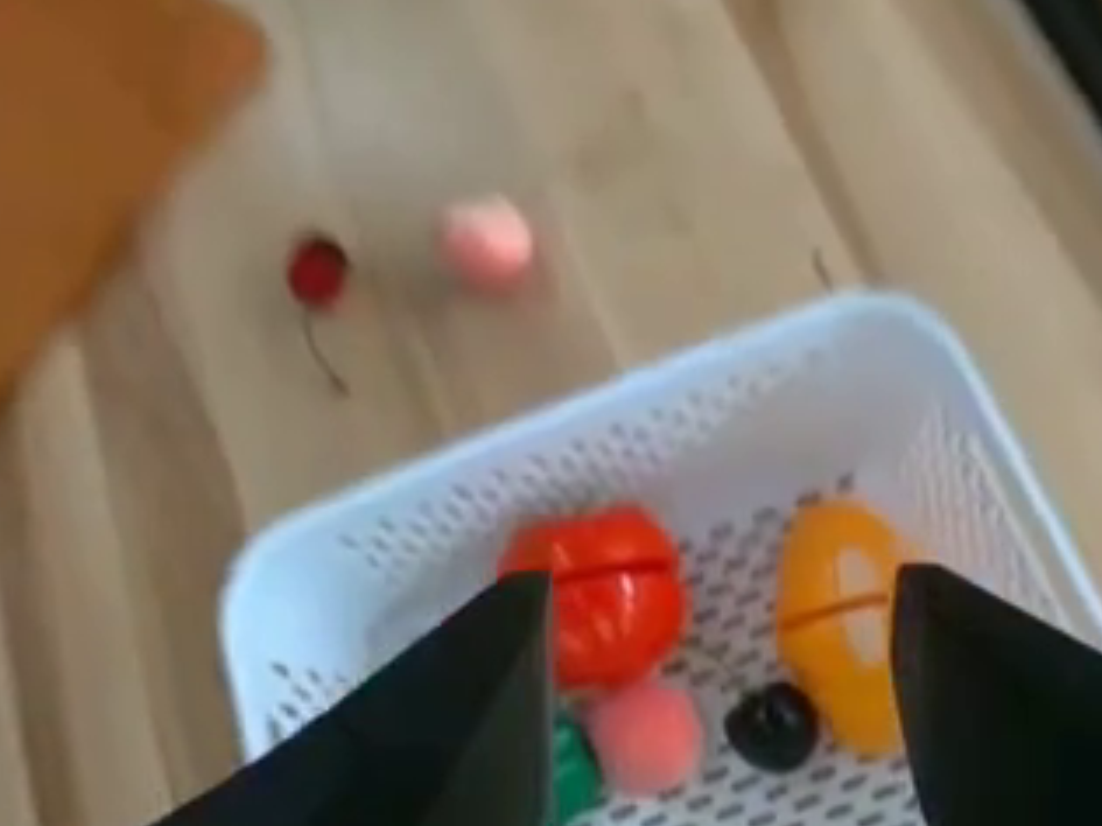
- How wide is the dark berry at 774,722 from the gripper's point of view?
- about 2.4 centimeters
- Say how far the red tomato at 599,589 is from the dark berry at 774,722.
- about 6.4 centimeters
